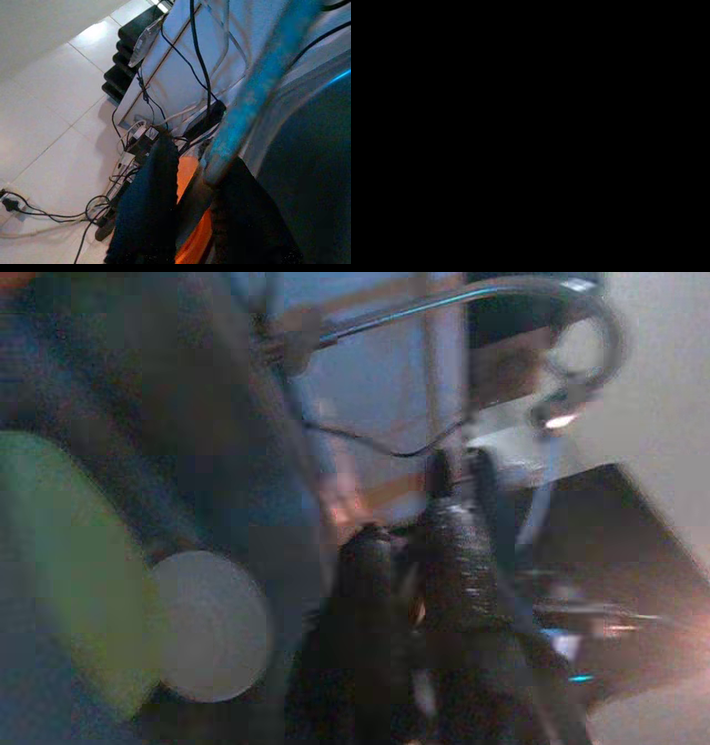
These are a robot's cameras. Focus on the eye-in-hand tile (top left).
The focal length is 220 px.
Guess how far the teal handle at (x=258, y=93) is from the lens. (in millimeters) 62 millimeters.
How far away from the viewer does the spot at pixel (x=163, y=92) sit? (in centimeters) 62.0 centimeters.
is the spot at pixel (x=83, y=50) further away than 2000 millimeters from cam No.
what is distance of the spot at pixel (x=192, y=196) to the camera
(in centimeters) 7.8 centimeters.
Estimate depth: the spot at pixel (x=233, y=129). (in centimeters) 6.4 centimeters.
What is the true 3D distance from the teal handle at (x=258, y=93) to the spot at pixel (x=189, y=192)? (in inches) 1.6 inches.
